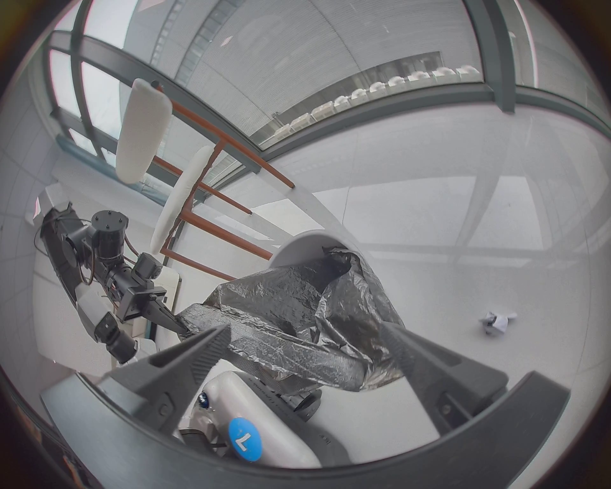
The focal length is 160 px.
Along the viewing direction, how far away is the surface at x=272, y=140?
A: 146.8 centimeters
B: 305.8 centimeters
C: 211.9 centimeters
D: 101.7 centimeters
D
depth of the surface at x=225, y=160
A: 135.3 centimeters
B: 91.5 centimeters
A
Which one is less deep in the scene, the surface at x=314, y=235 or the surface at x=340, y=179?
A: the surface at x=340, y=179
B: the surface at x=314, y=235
B
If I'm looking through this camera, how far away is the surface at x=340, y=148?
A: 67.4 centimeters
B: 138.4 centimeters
A
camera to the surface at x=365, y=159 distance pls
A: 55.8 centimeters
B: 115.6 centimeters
A
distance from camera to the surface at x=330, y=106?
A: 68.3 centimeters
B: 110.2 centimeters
A
